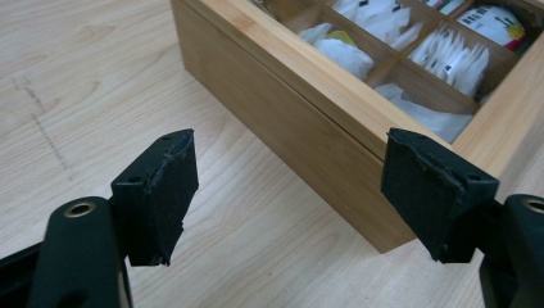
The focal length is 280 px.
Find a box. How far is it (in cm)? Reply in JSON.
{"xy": [322, 118], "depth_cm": 15.3}
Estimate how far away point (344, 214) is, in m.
0.195
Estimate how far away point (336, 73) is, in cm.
15.1
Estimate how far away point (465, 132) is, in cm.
13.8
